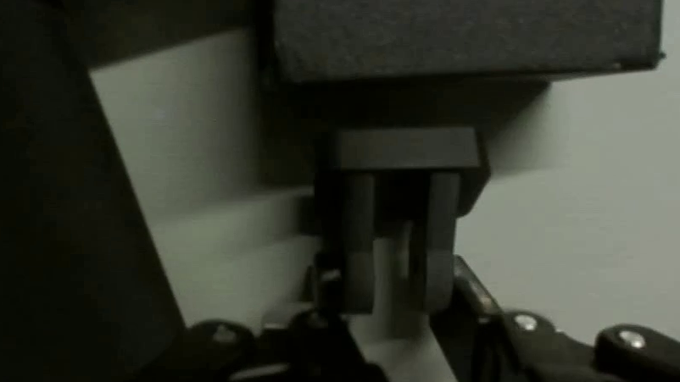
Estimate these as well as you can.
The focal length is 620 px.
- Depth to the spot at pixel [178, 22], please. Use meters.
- 0.165 metres.
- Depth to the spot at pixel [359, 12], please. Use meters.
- 0.129 metres.
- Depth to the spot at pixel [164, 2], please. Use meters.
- 0.164 metres.
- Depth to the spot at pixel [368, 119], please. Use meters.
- 0.178 metres.
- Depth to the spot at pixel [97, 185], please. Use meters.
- 0.147 metres.
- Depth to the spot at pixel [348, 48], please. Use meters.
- 0.129 metres.
